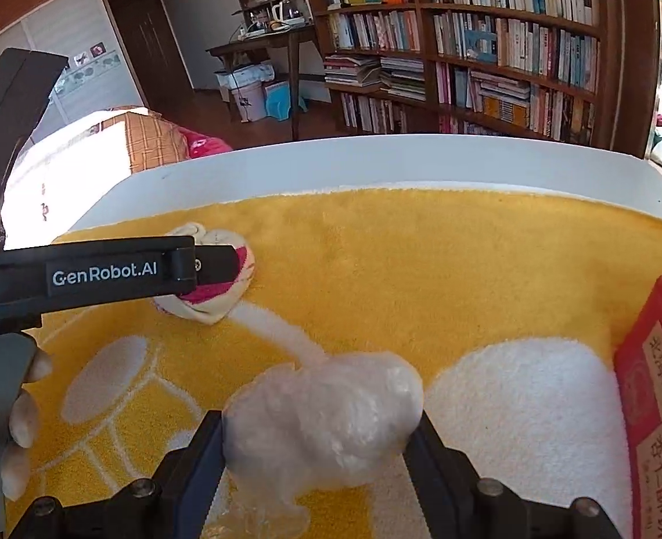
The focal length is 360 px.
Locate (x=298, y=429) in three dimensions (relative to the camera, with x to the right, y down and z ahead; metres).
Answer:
(-0.010, 0.049, 0.101)

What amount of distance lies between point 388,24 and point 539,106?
0.861 metres

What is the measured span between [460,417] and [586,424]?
0.061 metres

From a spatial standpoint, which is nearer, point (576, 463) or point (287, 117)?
point (576, 463)

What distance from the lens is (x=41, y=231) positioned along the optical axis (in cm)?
89.5

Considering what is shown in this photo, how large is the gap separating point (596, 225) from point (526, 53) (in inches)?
49.70

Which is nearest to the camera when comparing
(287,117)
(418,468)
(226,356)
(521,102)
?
(418,468)

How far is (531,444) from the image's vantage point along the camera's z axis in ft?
0.382

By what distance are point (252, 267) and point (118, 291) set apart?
111mm

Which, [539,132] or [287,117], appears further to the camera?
[287,117]

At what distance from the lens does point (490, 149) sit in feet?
1.116

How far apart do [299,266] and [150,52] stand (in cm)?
545.8

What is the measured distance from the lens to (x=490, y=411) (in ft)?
0.433

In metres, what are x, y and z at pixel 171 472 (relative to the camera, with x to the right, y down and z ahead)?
(-0.041, 0.050, 0.073)

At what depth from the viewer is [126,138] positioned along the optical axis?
105.9 centimetres

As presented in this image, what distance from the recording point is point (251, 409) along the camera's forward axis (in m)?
0.107

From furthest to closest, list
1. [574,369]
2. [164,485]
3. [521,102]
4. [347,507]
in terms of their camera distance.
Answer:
[521,102]
[574,369]
[347,507]
[164,485]

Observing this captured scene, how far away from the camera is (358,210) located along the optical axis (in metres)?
0.264

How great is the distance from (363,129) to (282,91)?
99.3cm

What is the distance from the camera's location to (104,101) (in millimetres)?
2766

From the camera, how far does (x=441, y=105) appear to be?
1.501 metres

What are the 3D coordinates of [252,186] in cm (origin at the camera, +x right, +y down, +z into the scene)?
(-7.8, -8.6, 35.3)
